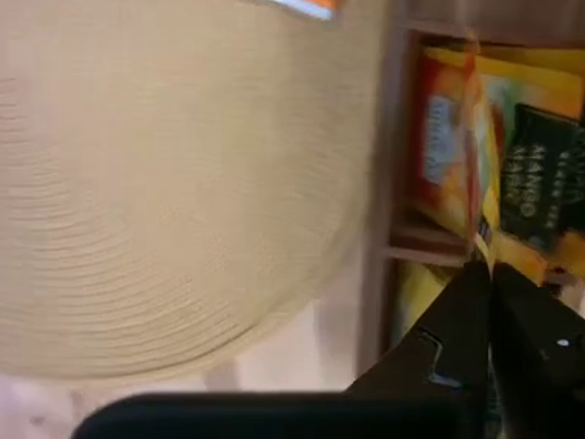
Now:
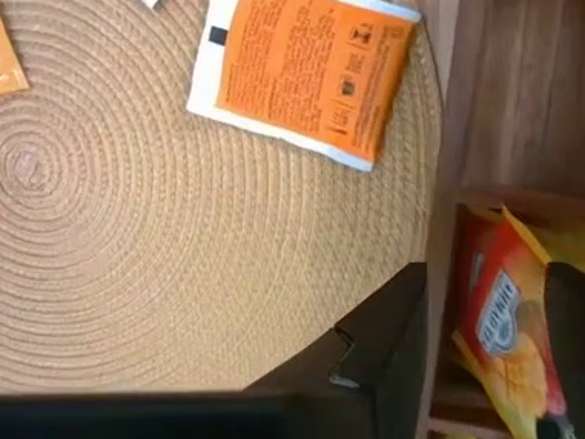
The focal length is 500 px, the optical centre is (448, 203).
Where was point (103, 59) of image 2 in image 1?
out of view
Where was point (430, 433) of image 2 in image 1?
[390, 260]
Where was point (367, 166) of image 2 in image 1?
[326, 14]
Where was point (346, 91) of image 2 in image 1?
out of view
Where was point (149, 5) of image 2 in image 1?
out of view
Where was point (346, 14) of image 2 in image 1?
out of view
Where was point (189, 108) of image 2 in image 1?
out of view
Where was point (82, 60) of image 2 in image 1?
out of view
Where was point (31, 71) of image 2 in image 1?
out of view
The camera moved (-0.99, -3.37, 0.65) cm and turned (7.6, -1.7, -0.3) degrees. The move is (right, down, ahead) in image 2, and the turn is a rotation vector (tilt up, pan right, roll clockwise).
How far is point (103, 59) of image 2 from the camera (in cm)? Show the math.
Same point in image 1: out of view, so can't triangulate
Depth ~ 21.0 cm
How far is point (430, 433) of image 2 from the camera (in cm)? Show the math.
Same point in image 1: (390, 260)
Lens distortion: small
Corrected for the turn = (390, 260) rotated by (-7.6, 1.7, 0.3) degrees = (403, 328)
Parallax in y = 328 - 433 = -105 px
Pixels from centre = 328 - 203 = 125 px
Depth = (focal length * move down - pixels from centre * move ahead) / parallax = (500 * (-3.37) - 125 * 0.65) / (-105) = (-1685 - 81.25) / (-105) = -1766.25 / (-105) = 16.8 cm
